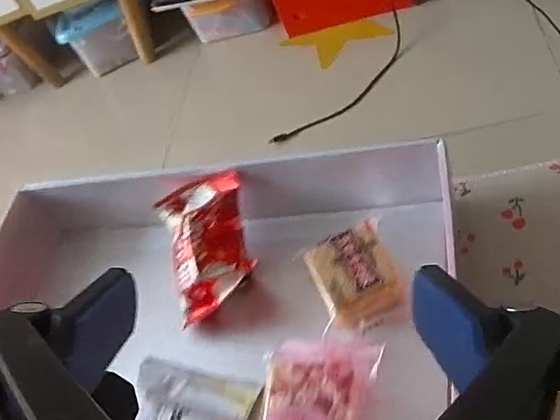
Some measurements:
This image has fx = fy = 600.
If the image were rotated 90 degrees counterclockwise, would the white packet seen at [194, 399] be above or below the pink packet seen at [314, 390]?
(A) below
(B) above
A
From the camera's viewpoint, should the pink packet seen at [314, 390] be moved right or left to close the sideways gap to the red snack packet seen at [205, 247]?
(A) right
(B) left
B
